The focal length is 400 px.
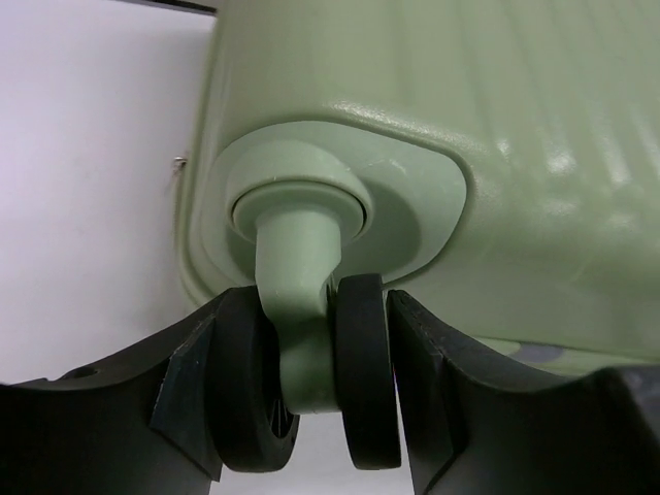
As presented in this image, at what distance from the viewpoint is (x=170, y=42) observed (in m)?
0.425

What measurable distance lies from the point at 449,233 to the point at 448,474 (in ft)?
0.251

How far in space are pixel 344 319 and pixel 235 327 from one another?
0.093ft

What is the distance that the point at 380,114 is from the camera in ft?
0.367

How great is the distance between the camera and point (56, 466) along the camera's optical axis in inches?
2.05

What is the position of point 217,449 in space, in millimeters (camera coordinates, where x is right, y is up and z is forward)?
(-29, -51, 104)

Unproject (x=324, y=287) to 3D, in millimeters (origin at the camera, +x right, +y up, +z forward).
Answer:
(-1, -9, 108)

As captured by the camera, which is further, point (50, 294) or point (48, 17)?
point (48, 17)

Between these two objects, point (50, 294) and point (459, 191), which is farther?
point (50, 294)

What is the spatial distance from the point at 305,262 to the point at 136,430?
0.177ft

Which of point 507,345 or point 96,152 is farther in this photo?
point 96,152

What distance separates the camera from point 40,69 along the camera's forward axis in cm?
35.2

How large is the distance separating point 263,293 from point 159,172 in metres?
0.289

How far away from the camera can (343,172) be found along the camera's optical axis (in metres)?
0.109

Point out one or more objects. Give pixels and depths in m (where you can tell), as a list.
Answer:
- green shell [536, 155]
- twin black wheel [366, 371]: 0.097 m

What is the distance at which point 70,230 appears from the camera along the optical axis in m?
0.299

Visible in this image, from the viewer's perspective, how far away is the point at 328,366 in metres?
0.105

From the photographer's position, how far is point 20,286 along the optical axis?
26.9 cm
